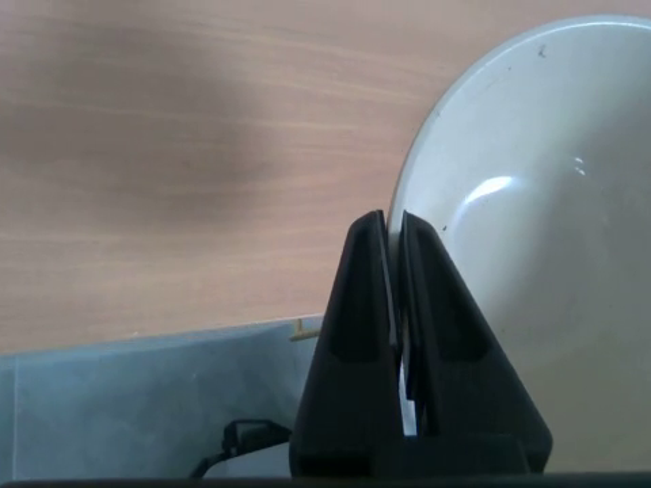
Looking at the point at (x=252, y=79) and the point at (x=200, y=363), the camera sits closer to the point at (x=252, y=79).
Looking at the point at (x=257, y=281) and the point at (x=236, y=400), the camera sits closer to the point at (x=257, y=281).
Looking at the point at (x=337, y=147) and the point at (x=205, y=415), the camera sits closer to the point at (x=337, y=147).
